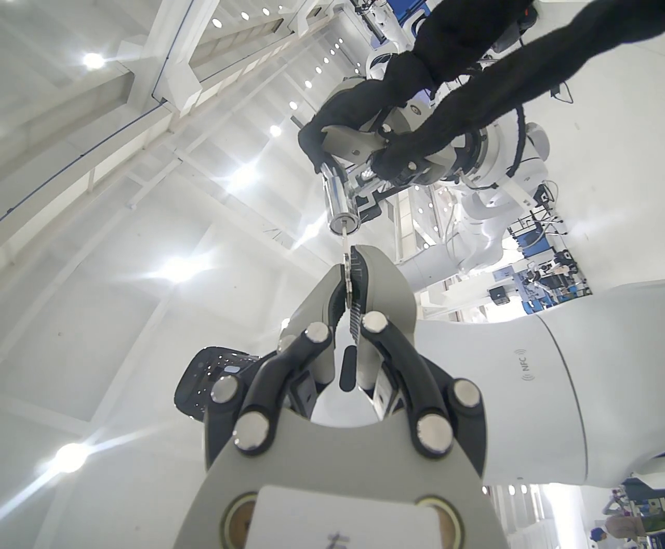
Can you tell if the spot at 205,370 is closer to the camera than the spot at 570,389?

no

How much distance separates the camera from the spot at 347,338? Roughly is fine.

It's about 16 inches away.

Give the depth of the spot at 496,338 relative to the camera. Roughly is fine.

Roughly 13 inches.

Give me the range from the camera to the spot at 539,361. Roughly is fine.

Somewhere near 11 inches.

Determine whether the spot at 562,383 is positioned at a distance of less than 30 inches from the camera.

yes

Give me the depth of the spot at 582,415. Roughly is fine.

The spot at 582,415 sits about 10 inches away.

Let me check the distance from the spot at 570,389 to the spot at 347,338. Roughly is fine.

Close to 11 inches.

